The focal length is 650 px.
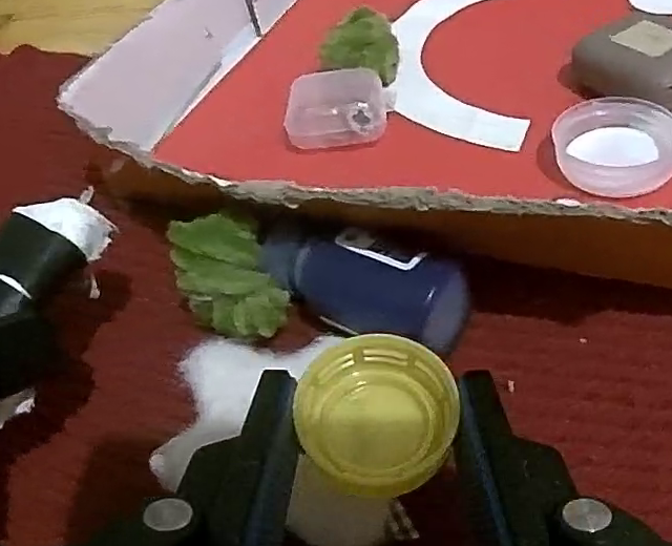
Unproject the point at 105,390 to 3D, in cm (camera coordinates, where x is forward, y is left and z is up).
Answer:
(18.6, 7.0, -3.6)

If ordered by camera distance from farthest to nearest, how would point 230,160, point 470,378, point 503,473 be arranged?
point 230,160
point 470,378
point 503,473

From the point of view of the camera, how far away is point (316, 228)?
172 millimetres

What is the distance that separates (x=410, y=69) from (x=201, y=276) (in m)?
0.125

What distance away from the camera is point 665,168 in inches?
6.66

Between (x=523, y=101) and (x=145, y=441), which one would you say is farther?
(x=523, y=101)

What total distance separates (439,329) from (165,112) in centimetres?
15.8

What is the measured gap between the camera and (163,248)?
21.8 centimetres

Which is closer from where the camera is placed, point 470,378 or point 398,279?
point 470,378

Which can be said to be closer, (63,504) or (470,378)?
(470,378)

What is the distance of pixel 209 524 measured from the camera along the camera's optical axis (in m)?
0.080

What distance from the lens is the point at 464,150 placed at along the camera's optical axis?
204 millimetres

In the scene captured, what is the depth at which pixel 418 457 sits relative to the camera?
108 millimetres

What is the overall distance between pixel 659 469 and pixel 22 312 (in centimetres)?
15.6

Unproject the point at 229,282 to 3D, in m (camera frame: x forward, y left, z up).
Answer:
(0.174, 0.029, -0.003)

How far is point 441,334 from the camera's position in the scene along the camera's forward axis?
0.503 ft

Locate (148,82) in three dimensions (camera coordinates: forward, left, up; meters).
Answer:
(0.240, 0.075, 0.074)

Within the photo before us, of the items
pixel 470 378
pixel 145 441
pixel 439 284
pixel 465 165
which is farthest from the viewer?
pixel 465 165

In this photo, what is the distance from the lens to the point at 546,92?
218mm

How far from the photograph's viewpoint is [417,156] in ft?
0.679

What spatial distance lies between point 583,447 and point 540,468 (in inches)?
2.30

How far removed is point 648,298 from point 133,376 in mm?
149

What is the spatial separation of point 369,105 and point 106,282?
0.356ft
